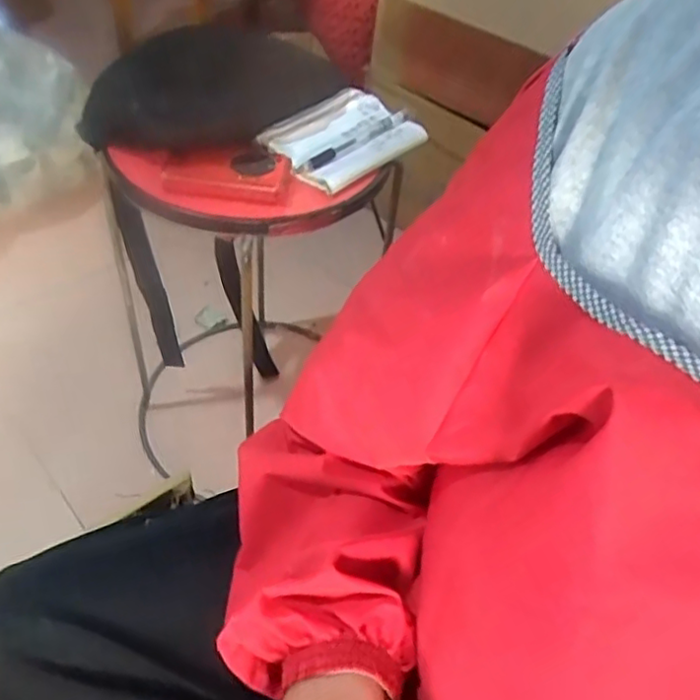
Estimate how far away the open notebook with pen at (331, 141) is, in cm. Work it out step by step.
Edge pixels: (255, 141), (427, 134)
Real size parallel to the image plane ≈ 16.9 cm
Size in the image = √((427 - 255)² + (141 - 134)²) = 172 px
Focal length ≈ 640 px
Distance = focal length · real size / size in the image = 640 · 16.9 / 172 = 62.9 cm
